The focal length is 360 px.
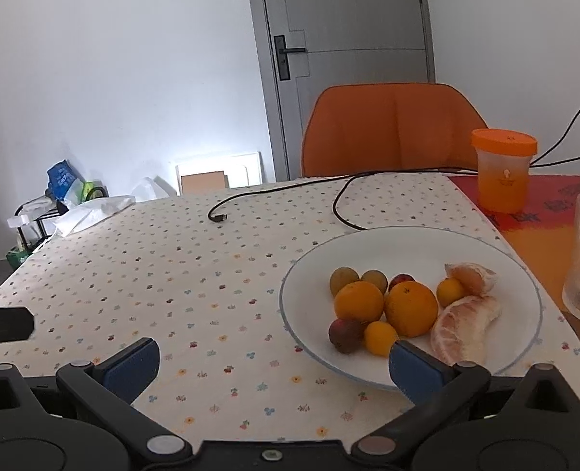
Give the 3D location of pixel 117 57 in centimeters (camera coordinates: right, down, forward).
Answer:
(-90.4, -96.9, 159.6)

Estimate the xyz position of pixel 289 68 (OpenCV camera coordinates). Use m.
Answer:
(0.006, -0.827, 1.648)

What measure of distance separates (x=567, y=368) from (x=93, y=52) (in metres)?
2.180

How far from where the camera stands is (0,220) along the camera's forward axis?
1.980 metres

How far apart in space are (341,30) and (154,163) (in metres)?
1.218

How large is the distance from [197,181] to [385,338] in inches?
69.32

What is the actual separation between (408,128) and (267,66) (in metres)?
1.076

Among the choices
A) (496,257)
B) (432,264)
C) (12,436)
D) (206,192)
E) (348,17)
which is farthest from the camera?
(348,17)

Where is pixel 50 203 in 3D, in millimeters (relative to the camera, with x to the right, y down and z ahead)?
(-1403, -206, 1771)

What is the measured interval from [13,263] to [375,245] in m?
2.401

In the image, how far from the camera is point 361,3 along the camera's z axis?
1.492 m

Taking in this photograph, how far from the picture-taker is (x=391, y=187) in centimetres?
56.5

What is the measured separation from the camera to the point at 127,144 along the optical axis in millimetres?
1815

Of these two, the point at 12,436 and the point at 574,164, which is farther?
the point at 574,164

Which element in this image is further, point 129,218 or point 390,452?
point 129,218

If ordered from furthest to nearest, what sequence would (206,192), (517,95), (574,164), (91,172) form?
(91,172) → (517,95) → (574,164) → (206,192)

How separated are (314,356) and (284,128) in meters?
1.687

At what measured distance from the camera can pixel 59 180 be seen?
1.677 m

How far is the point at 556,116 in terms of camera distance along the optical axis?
2.552 ft

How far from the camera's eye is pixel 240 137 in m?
1.818

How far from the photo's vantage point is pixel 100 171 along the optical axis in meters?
1.874

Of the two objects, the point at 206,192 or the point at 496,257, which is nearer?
the point at 496,257

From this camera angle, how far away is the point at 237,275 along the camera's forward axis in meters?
0.378
